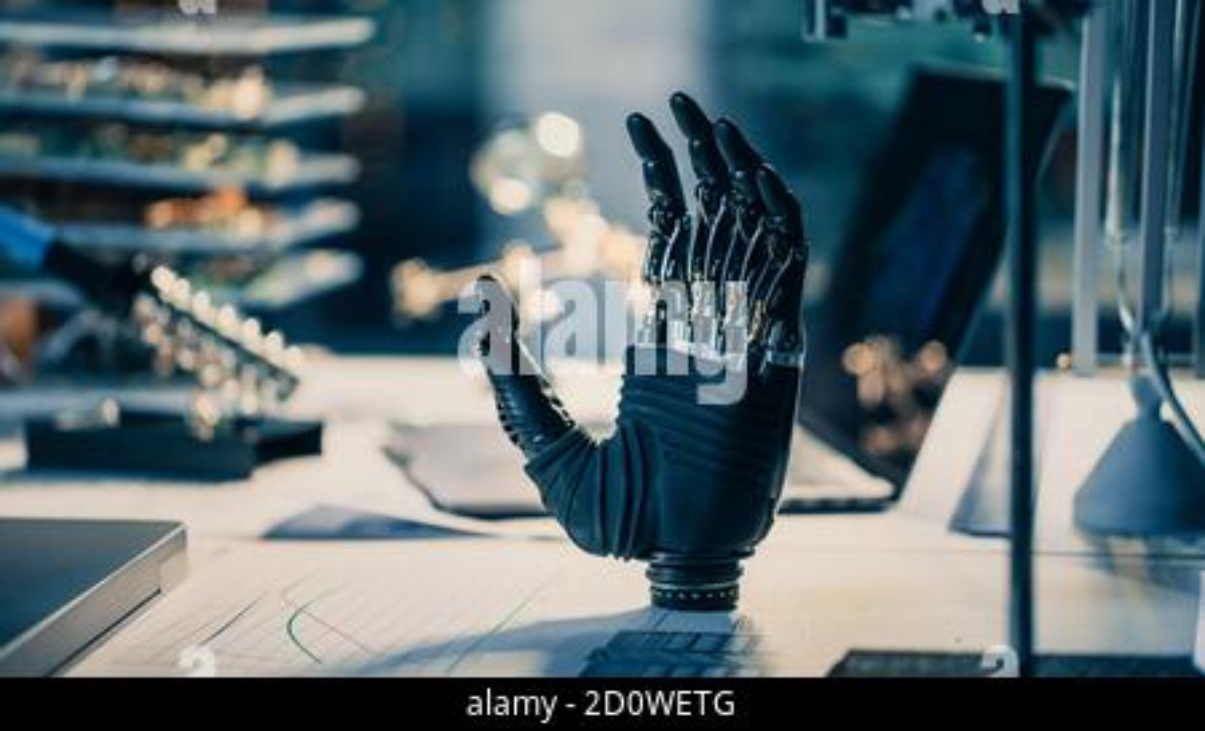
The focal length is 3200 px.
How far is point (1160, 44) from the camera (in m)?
1.45
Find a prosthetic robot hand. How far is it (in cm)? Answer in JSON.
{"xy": [681, 378], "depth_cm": 129.2}
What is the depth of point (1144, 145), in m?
1.47
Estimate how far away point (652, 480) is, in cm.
129.7
